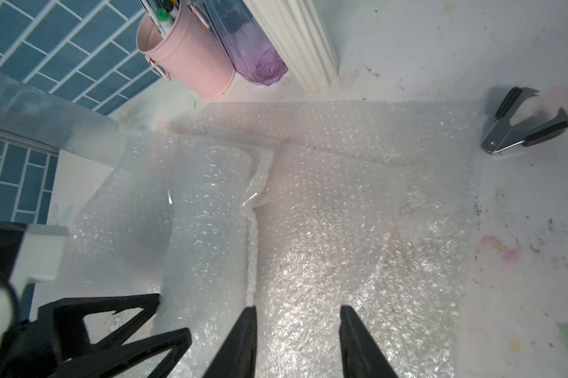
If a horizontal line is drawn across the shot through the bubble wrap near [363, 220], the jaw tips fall below it.
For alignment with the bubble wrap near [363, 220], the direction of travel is right.
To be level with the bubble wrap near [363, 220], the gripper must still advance 14.8 cm.
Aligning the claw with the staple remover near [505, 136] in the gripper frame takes 19.2 cm to the right and 3.0 cm up.
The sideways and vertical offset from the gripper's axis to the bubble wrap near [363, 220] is 7.7 cm to the right and 5.9 cm down.
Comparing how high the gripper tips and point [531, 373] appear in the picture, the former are higher.
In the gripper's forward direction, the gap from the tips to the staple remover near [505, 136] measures 14.4 cm.
